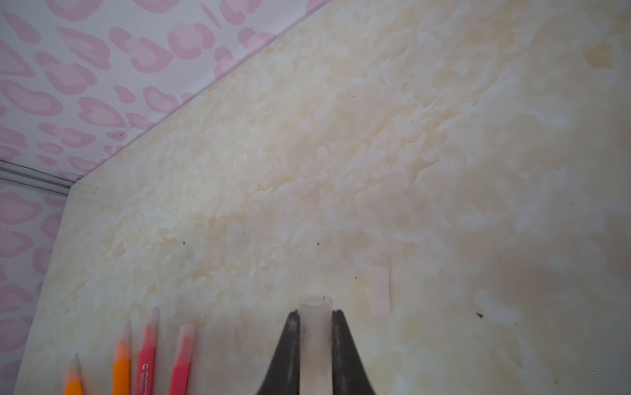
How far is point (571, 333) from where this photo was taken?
130 mm

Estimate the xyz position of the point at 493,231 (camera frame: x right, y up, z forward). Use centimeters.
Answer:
(13.1, -2.2, 16.0)

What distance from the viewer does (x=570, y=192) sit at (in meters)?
0.148

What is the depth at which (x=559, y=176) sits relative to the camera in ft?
0.502

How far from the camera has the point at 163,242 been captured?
0.323 meters

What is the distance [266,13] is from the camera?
1.138 ft

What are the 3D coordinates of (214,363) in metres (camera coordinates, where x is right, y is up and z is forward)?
(-0.103, -0.160, 0.229)

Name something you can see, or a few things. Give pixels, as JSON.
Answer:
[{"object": "clear pen cap", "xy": [315, 328]}]

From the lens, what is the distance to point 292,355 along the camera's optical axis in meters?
0.069

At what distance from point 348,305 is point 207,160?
0.905 ft

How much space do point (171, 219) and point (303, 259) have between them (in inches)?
9.15

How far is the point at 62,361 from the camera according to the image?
0.347m

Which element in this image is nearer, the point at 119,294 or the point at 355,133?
the point at 355,133

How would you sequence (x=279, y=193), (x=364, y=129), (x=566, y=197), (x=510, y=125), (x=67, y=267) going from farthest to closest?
(x=67, y=267)
(x=279, y=193)
(x=364, y=129)
(x=510, y=125)
(x=566, y=197)

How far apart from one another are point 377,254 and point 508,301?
8.8 centimetres

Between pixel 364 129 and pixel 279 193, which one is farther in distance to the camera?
pixel 279 193

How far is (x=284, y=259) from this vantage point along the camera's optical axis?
0.228 m

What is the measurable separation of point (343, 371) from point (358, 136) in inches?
8.00
